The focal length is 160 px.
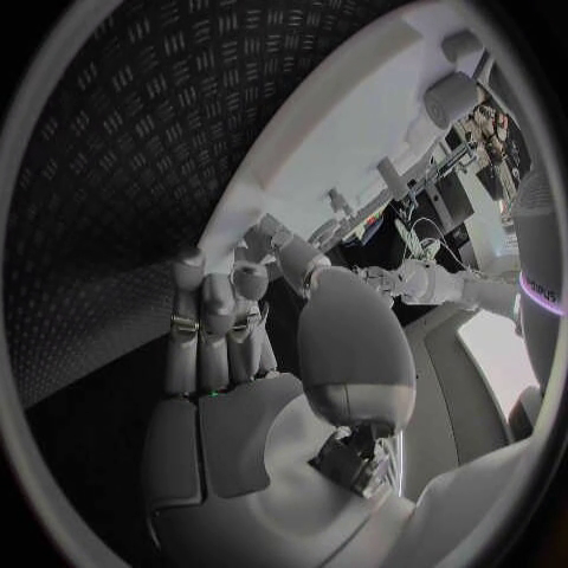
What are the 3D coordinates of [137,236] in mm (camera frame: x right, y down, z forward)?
(-77, -21, 65)

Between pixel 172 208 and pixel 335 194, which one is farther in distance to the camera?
pixel 335 194

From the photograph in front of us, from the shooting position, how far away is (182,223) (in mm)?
83

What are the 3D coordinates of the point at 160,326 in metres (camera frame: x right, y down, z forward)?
(-0.160, 0.045, 0.177)

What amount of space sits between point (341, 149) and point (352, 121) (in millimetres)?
18

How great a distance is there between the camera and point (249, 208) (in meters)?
0.10

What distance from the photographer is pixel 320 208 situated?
145 mm

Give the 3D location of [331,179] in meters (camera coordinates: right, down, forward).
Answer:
(0.039, -0.062, 0.105)

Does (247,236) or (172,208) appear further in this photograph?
(247,236)

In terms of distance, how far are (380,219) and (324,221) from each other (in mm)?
1836

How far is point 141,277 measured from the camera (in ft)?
0.29

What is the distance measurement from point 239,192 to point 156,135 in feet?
0.17

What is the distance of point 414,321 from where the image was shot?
2.31m

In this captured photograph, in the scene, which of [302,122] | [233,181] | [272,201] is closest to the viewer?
[302,122]

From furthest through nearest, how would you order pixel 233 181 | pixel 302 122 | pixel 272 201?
pixel 272 201
pixel 233 181
pixel 302 122

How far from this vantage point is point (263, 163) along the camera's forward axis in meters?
0.07

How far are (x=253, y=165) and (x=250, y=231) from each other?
0.06 meters

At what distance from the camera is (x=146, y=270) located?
8.8cm

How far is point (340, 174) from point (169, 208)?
116mm

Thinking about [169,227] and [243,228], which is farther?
[243,228]

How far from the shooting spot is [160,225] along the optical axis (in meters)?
0.07

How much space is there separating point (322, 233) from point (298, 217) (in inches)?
4.47

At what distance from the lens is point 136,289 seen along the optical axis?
94 millimetres
